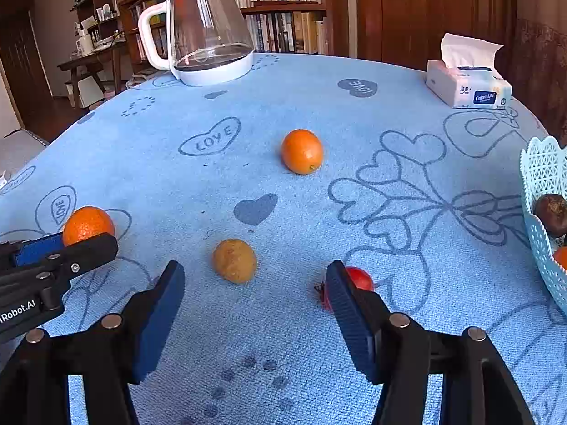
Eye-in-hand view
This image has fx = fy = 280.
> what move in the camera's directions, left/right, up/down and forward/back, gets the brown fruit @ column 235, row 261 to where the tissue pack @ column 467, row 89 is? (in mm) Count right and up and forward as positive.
(311, 188, 123)
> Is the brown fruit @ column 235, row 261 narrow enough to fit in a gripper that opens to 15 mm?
no
